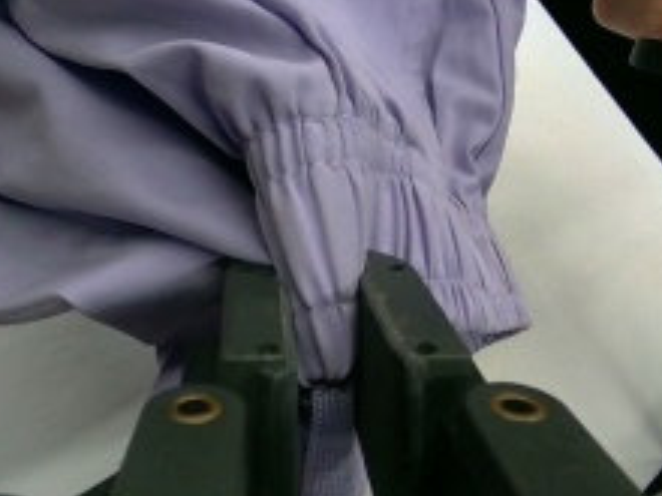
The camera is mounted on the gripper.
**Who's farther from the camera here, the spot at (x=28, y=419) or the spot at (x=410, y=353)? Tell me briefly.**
I'd go with the spot at (x=28, y=419).

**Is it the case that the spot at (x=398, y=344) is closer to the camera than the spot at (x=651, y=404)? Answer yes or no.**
Yes

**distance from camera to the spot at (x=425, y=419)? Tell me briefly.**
7.6 centimetres or so.

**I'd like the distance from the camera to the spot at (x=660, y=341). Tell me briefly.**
44.3 centimetres, roughly.

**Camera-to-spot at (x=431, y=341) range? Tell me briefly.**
The depth is 8.2 centimetres.

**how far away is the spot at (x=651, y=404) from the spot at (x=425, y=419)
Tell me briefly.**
About 37.9 centimetres apart.

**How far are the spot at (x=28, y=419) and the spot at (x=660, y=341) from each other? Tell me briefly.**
Estimated: 39.2 centimetres.

